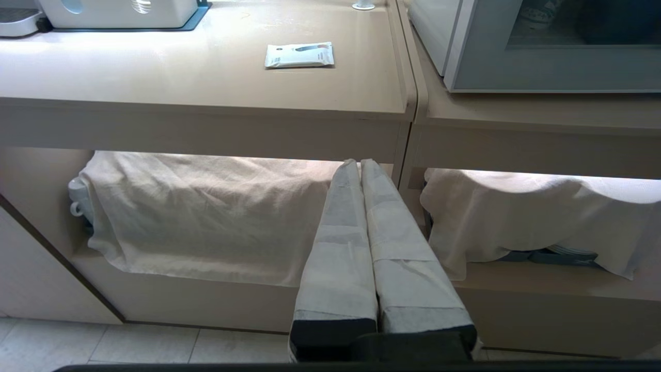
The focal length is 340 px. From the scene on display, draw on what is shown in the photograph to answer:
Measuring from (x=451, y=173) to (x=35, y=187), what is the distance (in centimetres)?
97.3

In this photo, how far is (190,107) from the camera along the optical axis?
0.51 meters

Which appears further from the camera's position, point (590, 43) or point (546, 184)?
point (546, 184)

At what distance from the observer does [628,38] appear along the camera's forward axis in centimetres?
51.5

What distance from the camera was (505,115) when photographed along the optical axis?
1.620ft

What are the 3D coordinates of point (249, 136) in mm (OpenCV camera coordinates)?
(-128, -86, 542)

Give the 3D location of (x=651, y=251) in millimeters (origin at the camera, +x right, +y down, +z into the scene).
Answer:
(798, 153, 820)

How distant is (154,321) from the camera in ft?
3.75

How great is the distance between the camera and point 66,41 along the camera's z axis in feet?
2.24

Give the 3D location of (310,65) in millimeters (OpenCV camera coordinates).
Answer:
(-34, -221, 599)

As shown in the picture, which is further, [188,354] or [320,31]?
[188,354]

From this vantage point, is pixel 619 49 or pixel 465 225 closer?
pixel 619 49

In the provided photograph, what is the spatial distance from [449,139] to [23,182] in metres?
0.90

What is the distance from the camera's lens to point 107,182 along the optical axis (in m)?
0.85

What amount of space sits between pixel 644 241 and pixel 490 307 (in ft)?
1.24

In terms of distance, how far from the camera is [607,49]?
1.545 ft

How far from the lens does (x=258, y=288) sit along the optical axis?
90.7cm

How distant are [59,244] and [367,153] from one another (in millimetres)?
839

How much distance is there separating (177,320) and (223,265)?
0.41 m

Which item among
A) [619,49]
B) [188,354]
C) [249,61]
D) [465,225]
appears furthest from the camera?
[188,354]

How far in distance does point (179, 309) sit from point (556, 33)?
1183mm

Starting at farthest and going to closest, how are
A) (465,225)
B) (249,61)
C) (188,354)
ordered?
1. (188,354)
2. (465,225)
3. (249,61)

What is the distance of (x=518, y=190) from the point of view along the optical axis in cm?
74.2
